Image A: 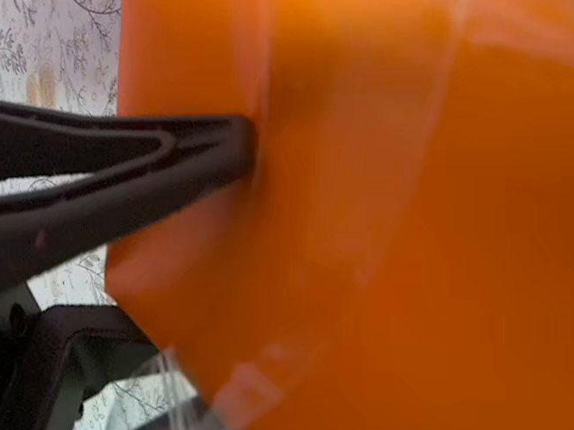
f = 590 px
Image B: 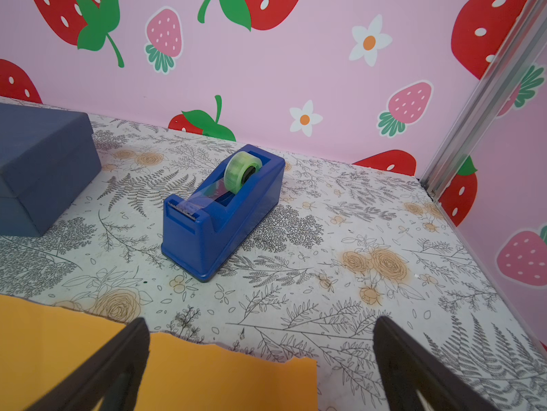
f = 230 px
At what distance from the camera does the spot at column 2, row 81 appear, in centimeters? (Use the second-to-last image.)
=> Close to 49.3 cm.
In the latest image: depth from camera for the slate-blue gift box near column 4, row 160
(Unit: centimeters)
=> It's 18.3 cm away.
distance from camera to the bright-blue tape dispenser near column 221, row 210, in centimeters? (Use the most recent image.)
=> About 21.6 cm from the camera.
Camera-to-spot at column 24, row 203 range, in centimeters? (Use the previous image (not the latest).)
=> Looks like 8.5 cm.
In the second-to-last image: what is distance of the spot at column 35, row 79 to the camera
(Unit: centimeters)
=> 41.6 cm or so.
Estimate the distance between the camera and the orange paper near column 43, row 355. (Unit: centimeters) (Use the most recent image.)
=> 15.5 cm.
